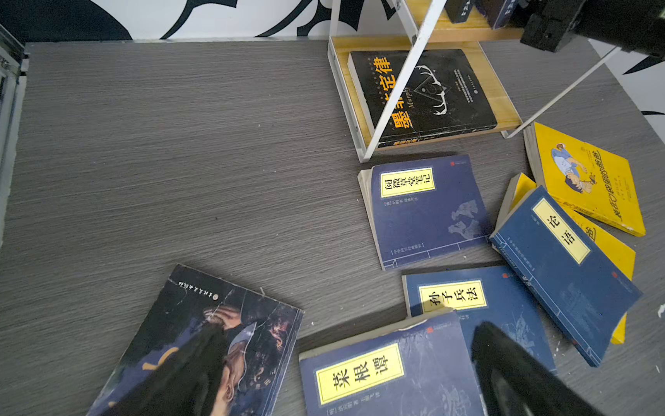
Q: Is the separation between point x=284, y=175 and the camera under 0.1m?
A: no
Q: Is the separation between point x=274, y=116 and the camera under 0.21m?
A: no
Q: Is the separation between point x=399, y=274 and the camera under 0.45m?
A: yes
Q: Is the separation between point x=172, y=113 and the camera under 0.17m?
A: no
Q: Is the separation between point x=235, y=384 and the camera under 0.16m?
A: no
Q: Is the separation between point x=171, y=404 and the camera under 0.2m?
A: yes
